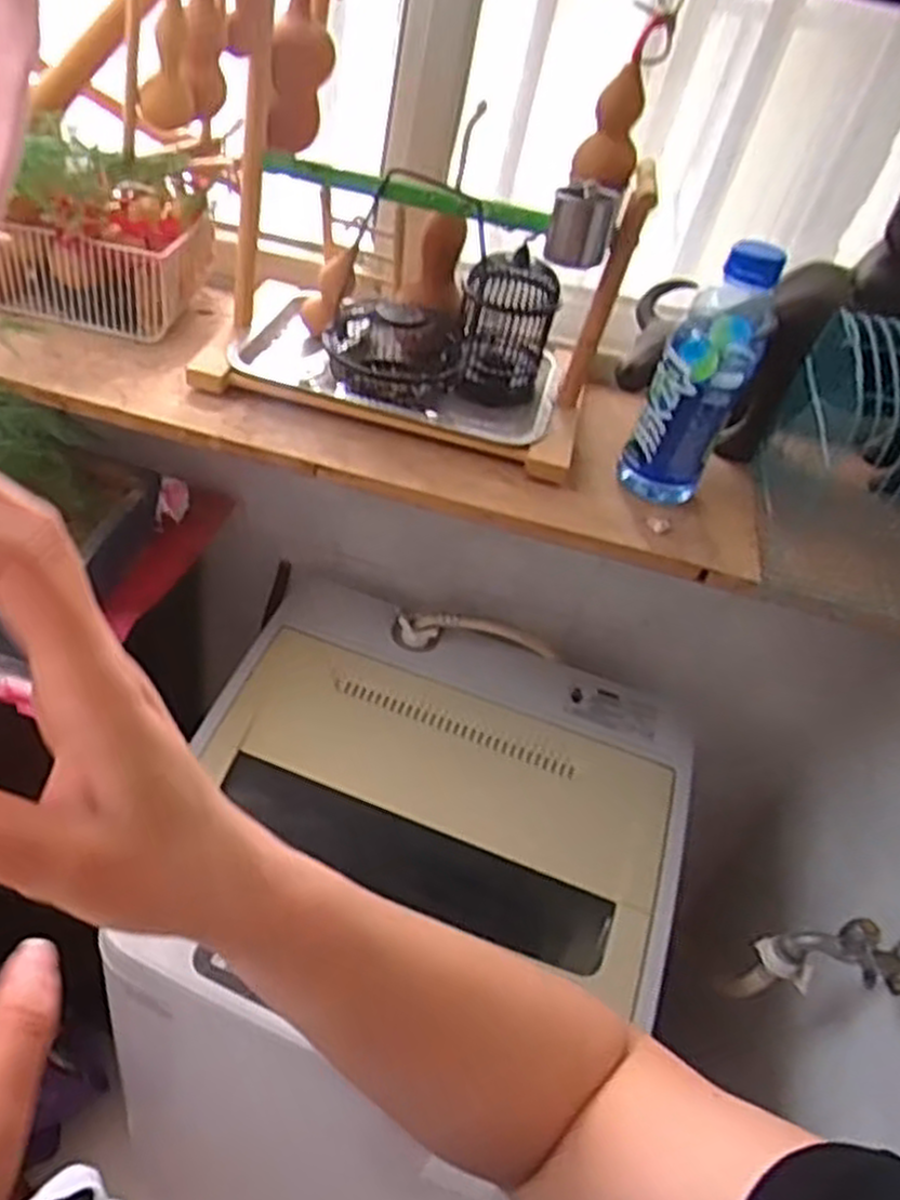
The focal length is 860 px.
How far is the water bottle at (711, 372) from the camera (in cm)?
68.7
